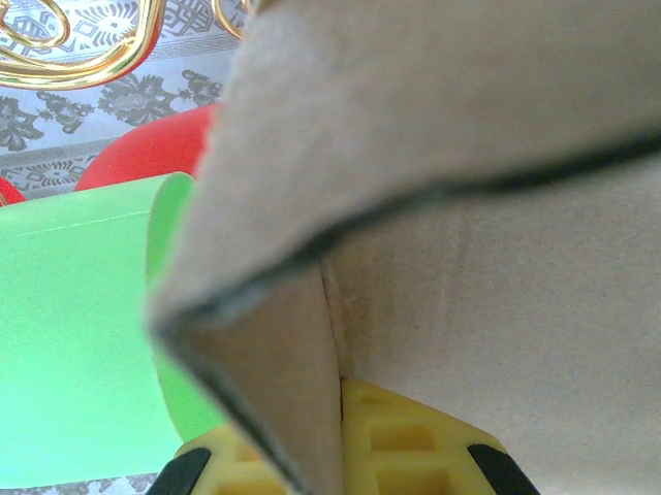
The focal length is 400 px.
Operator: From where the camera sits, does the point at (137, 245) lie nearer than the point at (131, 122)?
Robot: Yes
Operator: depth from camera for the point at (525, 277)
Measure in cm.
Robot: 11.5
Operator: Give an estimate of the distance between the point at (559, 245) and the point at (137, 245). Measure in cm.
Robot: 10.6
